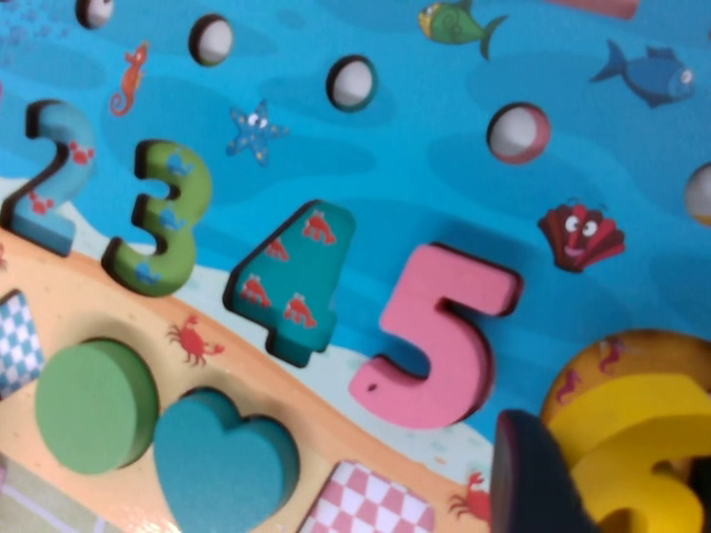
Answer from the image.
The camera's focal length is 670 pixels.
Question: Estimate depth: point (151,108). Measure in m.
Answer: 0.161 m

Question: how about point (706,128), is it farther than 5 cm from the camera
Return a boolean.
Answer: true

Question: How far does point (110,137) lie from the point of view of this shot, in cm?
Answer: 16.6 cm

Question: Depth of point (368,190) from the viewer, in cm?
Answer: 14.1 cm

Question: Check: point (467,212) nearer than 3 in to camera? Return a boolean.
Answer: false

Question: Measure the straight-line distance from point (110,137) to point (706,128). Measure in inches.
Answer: 5.1 in

